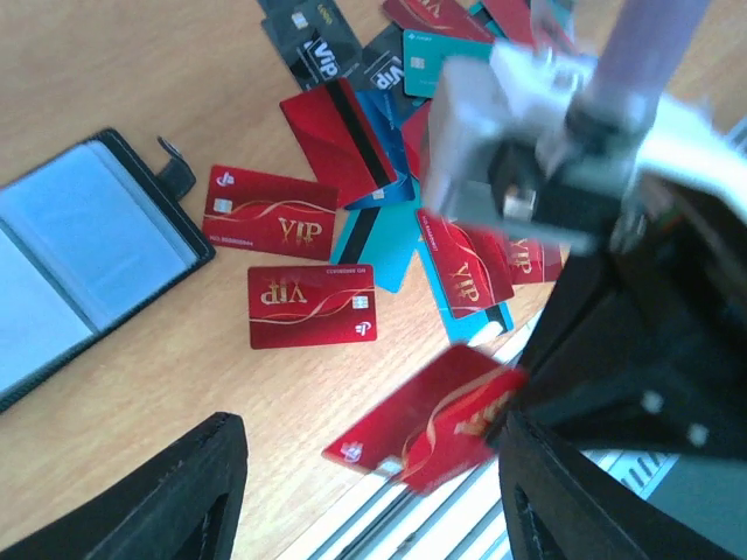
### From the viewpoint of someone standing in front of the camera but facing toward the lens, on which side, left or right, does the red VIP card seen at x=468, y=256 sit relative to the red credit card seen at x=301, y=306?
Left.

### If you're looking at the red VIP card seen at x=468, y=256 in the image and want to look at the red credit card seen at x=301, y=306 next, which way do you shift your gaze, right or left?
Left.

